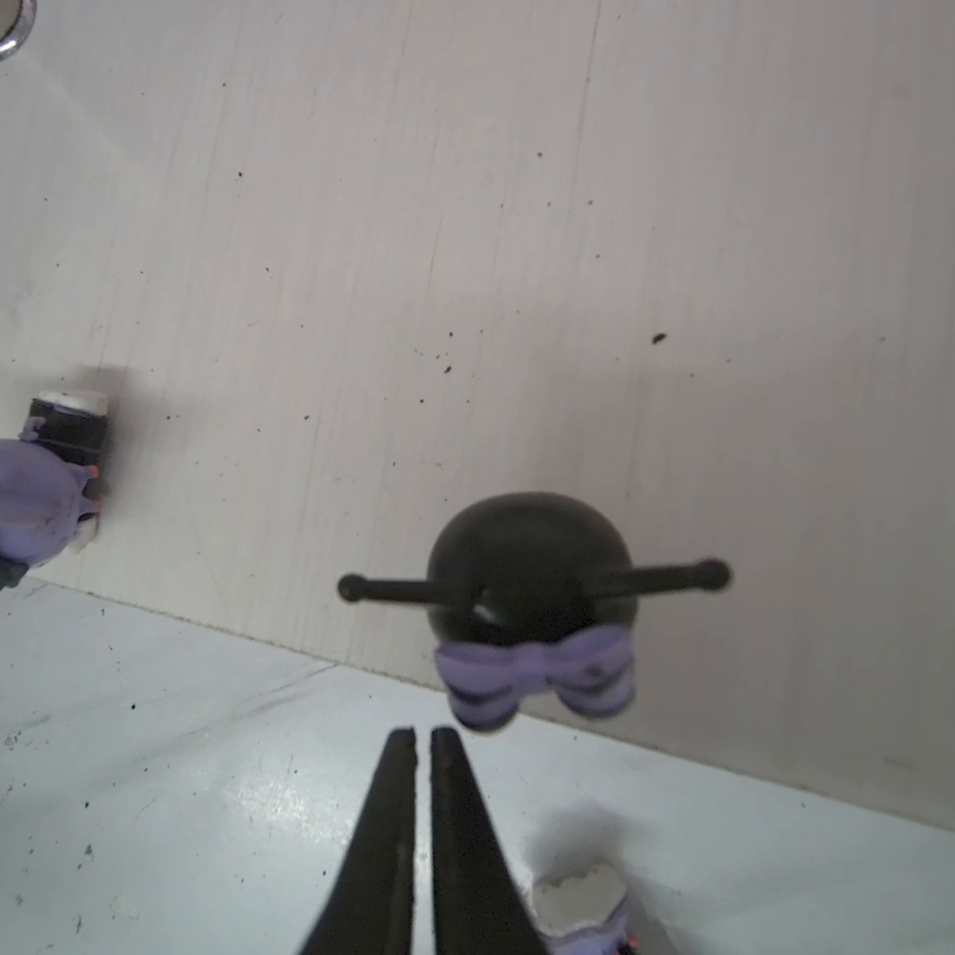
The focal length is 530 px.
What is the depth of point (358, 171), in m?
0.157
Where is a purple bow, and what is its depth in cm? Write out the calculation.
Pixel: (582, 668)
Edges: (447, 688), (633, 667)
Span in the image = √((633 − 447)² + (688 − 667)²) = 187 px
Physical span ≈ 2.8 cm
Depth = focal length × physical span / span in the image = 530 × 2.8 / 187 = 7.9 cm
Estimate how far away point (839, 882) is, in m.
0.167
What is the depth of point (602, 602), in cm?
8.4
